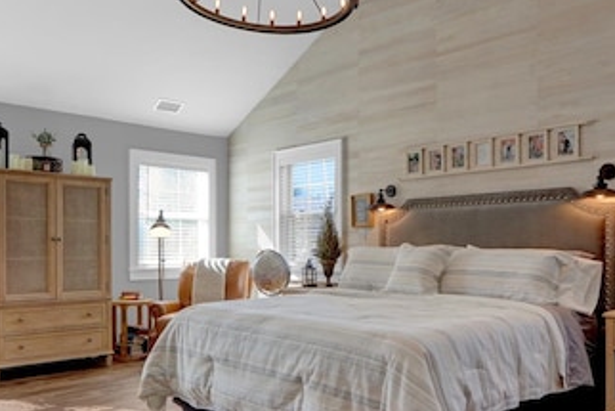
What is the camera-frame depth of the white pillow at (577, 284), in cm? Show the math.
Opposite edges: (580, 255), (580, 314)
Real size parallel to the image plane ≈ 36.2 cm
Size in the image = 314 − 255 = 59 px
Focal length ≈ 590 px
Depth = focal length × real size / size in the image = 590 × 36.2 / 59 = 362.0 cm
